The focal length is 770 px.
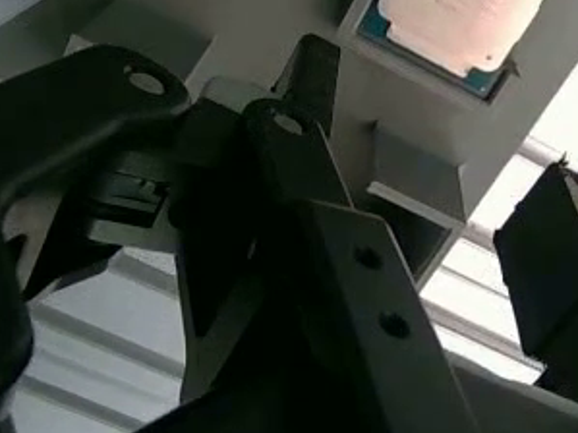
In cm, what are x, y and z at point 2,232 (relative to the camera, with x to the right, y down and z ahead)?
(-2.8, 0.2, 8.1)

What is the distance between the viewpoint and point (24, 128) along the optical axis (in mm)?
91

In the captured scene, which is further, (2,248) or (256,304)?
(256,304)

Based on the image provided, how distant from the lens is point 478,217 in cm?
27.7

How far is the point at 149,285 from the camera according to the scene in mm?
311

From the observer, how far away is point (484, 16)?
0.718 feet

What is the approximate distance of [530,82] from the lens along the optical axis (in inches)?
9.54

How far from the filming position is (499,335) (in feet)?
1.003

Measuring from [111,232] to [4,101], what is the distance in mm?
22

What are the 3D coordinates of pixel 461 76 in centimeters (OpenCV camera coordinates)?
(5.3, -4.3, 23.1)

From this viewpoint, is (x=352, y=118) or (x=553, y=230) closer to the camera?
(x=553, y=230)

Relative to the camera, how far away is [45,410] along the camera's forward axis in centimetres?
35.1

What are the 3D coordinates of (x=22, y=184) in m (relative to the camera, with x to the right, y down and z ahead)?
(-0.028, -0.003, 0.084)

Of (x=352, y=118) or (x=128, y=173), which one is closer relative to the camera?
(x=128, y=173)

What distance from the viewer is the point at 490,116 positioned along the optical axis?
0.250 meters

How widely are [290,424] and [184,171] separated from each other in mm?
44

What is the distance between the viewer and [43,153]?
8.8 cm

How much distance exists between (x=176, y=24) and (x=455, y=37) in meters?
0.089

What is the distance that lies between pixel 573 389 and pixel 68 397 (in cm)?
28.1

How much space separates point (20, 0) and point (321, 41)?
6.7 centimetres

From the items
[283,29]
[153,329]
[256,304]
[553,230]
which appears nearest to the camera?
[256,304]

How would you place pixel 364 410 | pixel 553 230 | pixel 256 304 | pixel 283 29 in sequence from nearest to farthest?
pixel 364 410
pixel 256 304
pixel 553 230
pixel 283 29
